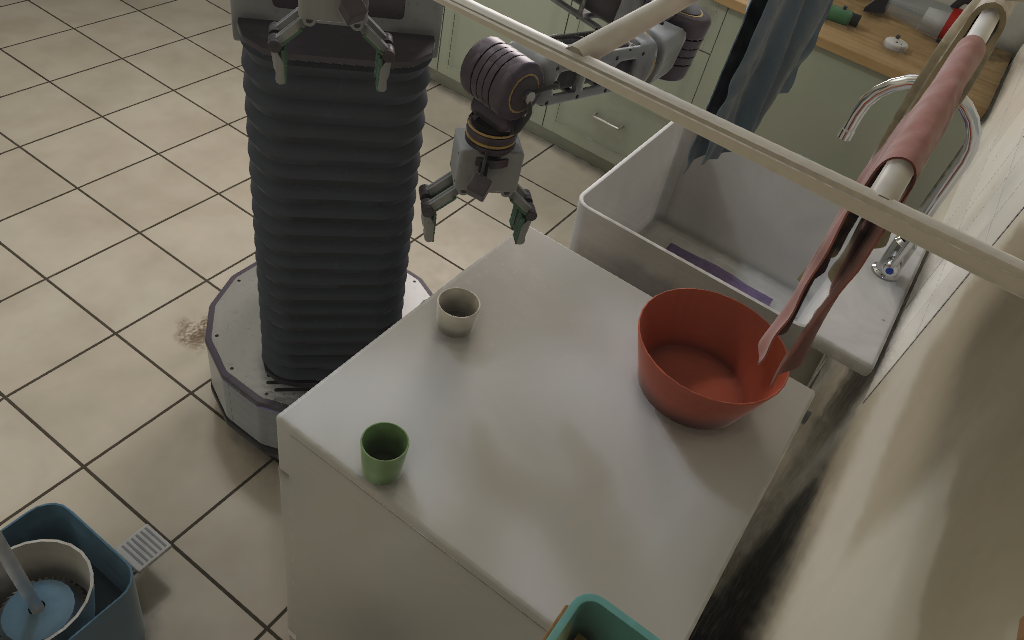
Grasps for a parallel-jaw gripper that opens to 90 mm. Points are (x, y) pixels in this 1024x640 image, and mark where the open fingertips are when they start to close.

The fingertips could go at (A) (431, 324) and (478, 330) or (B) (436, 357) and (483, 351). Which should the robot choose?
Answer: A

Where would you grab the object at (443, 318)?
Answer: [[430, 325], [480, 331]]

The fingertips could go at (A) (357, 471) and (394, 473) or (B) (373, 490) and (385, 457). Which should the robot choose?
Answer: B

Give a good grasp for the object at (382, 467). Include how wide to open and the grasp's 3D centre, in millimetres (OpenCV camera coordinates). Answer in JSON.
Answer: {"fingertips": [[351, 474], [415, 471]], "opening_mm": 78, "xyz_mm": [-157, 188, 930]}

